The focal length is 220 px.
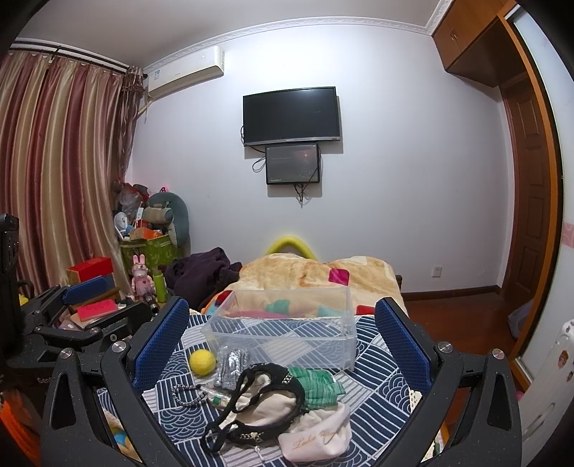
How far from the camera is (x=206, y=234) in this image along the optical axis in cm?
189.6

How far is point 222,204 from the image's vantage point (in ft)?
5.923

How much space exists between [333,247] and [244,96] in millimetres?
1406

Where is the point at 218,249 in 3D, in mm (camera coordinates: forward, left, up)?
(1073, 306, -56)

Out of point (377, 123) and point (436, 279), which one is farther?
point (436, 279)

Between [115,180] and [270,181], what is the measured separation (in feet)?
5.220

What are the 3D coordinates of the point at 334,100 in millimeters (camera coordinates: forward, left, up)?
(1375, -396, 1014)

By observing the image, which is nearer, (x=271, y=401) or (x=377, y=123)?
(x=271, y=401)

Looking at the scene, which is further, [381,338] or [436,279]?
[436,279]

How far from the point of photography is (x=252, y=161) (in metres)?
1.681

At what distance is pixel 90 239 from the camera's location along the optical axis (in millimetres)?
1359

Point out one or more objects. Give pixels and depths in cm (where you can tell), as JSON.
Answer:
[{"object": "black-trimmed cream garment", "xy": [266, 402], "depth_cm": 20.8}, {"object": "pink drawstring bag", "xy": [316, 435]}, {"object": "patterned bedspread", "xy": [377, 363], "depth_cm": 29.1}, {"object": "orange blanket", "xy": [309, 269], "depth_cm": 92.8}, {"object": "clear plastic box", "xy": [287, 320]}]

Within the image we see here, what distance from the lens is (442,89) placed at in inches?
46.42

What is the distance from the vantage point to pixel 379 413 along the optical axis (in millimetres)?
202

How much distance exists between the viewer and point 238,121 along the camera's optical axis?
162.5 cm

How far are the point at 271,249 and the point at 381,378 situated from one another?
5.030 feet

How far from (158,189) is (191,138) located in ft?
1.979

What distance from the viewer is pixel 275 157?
5.114ft
